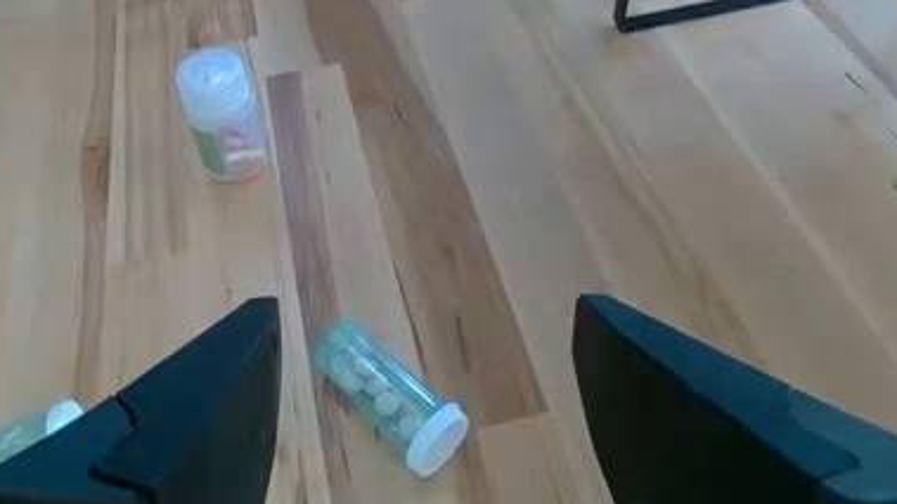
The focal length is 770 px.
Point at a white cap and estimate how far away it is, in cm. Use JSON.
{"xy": [443, 429], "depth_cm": 27.2}
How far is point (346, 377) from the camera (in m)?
0.30
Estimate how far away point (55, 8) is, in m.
0.50
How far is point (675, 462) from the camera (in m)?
0.08
